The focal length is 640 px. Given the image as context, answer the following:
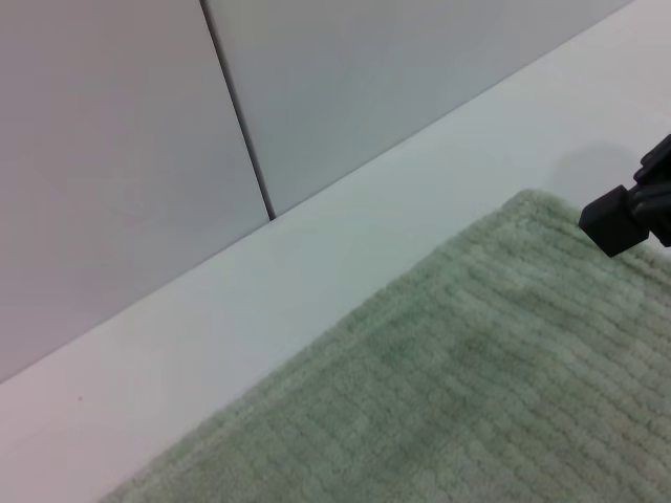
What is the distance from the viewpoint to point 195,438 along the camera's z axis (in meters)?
0.30

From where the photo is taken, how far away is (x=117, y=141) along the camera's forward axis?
1.062ft

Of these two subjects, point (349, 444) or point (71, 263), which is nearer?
point (349, 444)

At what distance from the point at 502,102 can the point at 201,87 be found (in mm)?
227

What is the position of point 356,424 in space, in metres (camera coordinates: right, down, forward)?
(0.013, 0.078, 0.291)

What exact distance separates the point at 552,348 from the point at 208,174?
0.21 m

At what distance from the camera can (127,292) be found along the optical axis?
1.222 ft

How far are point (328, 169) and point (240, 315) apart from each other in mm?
121

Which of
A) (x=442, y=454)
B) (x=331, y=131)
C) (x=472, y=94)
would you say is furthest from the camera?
(x=472, y=94)

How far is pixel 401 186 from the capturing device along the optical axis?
413 mm

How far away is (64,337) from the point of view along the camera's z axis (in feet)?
1.19

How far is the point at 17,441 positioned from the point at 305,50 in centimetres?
25.7

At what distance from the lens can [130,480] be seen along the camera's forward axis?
0.29m

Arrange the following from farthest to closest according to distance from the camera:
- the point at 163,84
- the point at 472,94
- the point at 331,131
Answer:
1. the point at 472,94
2. the point at 331,131
3. the point at 163,84

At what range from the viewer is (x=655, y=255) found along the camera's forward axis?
0.33 meters

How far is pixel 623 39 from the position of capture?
48.6 centimetres

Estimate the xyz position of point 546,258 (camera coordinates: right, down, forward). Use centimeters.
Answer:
(11.6, 0.2, 34.0)

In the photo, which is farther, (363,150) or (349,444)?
(363,150)

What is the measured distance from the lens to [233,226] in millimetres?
396

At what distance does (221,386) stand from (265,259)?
90 mm

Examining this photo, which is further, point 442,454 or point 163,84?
point 163,84

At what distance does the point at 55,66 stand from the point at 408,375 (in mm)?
215

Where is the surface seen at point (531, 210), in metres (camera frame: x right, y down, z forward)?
(0.114, -0.025, 0.361)
